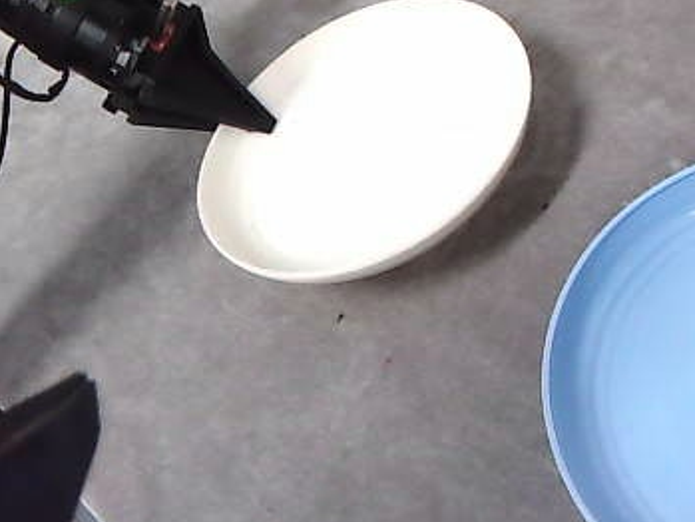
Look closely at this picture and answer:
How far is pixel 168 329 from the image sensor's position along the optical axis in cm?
52.9

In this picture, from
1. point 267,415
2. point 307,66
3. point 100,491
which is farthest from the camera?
point 307,66

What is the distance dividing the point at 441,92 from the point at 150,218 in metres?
0.213

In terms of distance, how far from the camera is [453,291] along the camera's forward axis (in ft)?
1.448

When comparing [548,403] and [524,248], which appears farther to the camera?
[524,248]

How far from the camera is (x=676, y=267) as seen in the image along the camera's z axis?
14.90 inches

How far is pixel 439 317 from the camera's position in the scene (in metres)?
0.438

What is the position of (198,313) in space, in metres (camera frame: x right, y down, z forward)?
(-0.084, 0.029, 0.524)

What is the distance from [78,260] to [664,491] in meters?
0.402

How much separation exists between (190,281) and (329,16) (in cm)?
20.7

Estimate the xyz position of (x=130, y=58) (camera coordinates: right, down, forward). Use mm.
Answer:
(-110, -104, 464)

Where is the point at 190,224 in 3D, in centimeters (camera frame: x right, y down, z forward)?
(-9.7, -2.3, 56.5)

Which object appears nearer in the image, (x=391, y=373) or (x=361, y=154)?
(x=391, y=373)

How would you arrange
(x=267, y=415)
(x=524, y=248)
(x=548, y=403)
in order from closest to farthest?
(x=548, y=403) < (x=524, y=248) < (x=267, y=415)

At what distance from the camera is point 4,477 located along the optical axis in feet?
0.346

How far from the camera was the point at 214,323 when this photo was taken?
51.3 cm

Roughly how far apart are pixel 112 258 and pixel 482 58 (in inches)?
10.68

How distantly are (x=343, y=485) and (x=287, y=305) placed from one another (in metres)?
0.109

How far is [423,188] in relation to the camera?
1.529 feet

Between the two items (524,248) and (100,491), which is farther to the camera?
(100,491)

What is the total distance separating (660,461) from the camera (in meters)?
0.349

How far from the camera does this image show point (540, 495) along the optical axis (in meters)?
0.372

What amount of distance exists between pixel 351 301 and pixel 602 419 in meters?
0.153
